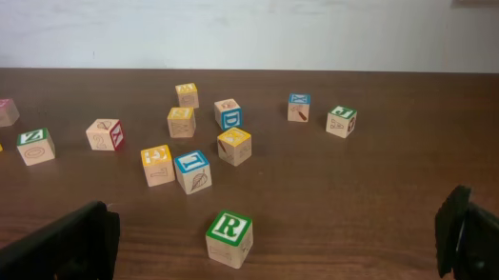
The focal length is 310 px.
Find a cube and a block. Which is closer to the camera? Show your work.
Cube: at (233, 141), depth ≈ 36.4 cm
Block: at (229, 238), depth ≈ 25.0 cm
Depths: 25.0 < 36.4
Answer: block
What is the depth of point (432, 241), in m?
0.281
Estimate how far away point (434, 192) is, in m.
0.334
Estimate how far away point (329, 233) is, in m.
0.289
